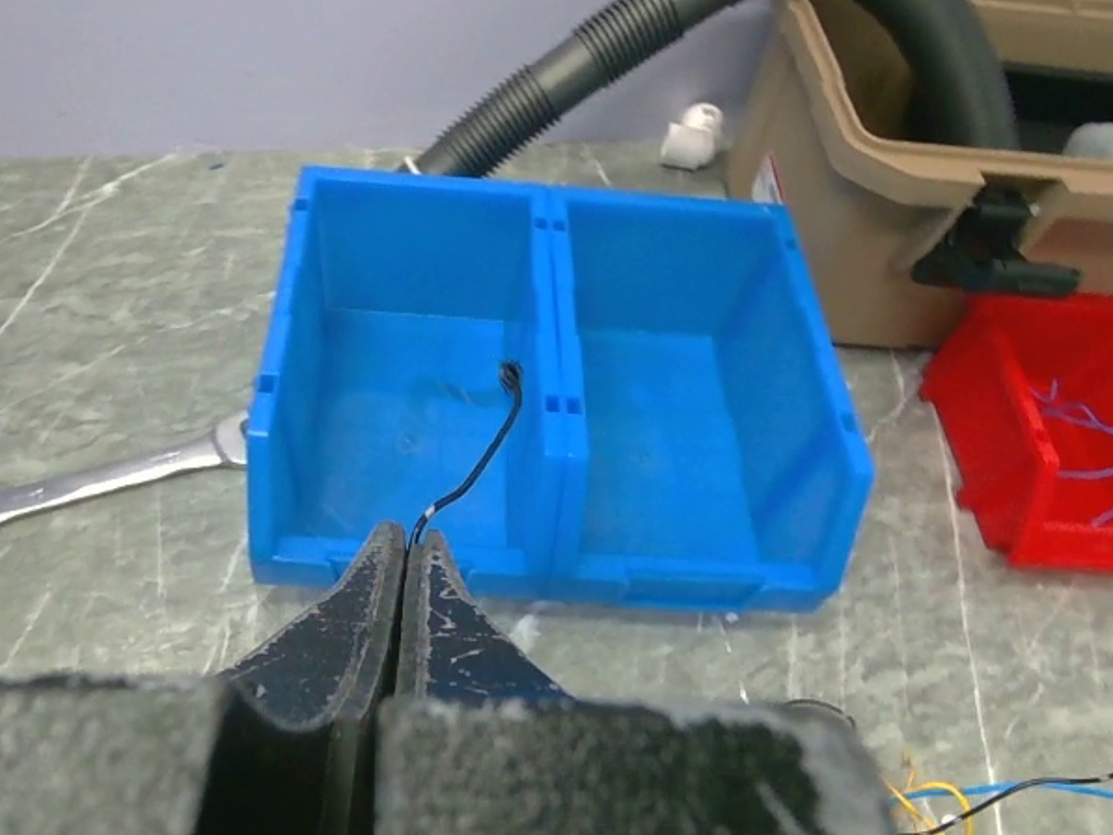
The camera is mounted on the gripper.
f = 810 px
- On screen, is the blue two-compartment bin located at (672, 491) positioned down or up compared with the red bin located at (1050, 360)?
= down
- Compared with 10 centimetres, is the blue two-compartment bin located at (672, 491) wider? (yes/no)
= yes
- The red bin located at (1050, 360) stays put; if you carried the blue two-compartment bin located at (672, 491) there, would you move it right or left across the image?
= right
